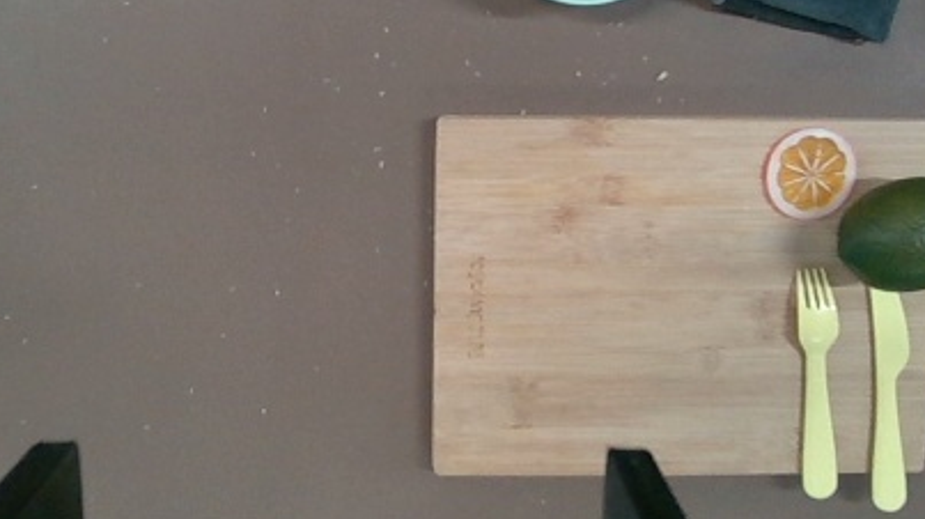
1. How far must the end effector move forward until its tips are level with the wooden cutting board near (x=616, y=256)?
(1) 390 mm
(2) 191 mm
(3) 94 mm
1
2. Where does the wooden cutting board sit, left or right, with respect to the gripper?
(1) right
(2) left
1
